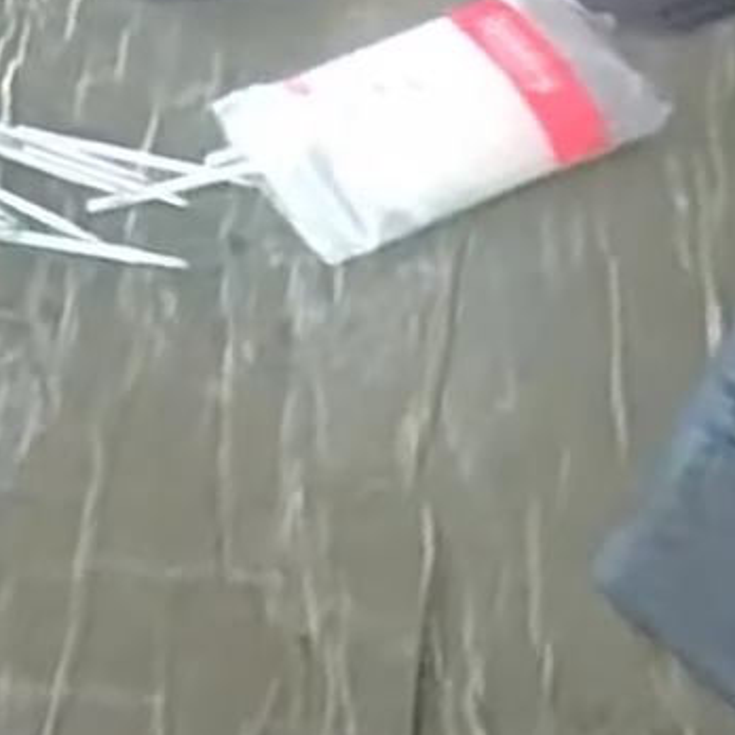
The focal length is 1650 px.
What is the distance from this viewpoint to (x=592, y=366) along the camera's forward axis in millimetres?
652

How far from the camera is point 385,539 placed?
60.3 cm

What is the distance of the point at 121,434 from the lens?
633 millimetres

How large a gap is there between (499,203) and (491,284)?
0.044 metres

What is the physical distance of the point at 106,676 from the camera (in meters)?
0.566

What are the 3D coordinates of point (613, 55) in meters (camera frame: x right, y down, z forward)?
(0.108, -0.138, 0.733)

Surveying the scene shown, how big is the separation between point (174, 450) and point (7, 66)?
0.812ft

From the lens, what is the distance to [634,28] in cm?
77.7

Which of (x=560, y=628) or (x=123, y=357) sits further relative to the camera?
(x=123, y=357)

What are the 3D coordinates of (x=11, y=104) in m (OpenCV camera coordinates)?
(-0.166, -0.122, 0.753)

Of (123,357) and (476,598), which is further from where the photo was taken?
(123,357)

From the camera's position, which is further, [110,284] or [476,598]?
[110,284]

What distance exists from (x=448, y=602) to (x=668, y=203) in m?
0.215

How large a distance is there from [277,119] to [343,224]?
0.067 meters

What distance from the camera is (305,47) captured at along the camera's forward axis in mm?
777

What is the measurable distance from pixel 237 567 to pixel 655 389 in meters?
0.175

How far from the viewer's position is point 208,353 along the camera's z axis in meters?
0.658

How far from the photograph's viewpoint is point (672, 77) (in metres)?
0.755

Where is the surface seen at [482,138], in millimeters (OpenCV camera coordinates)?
(49, -98, 709)

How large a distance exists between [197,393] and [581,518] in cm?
15.3

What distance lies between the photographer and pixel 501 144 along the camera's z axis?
2.326 ft
